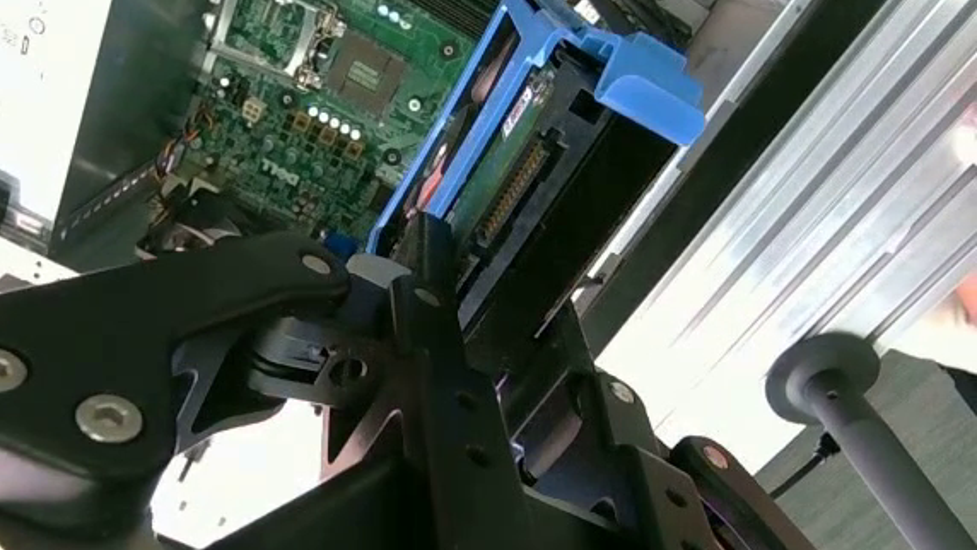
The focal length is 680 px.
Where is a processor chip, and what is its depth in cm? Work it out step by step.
Pixel: (368, 74)
Endpoints: (335, 59), (396, 89)
Apparent size = sqrt((396 - 335)**2 + (89 - 59)**2) = 68 px
Physical size ~ 4.1 cm
Distance = focal length * physical size / apparent size = 680 * 4.1 / 68 = 41.0 cm
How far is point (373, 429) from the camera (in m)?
0.099
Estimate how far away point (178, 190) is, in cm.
37.3
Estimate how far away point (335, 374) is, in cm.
11.2
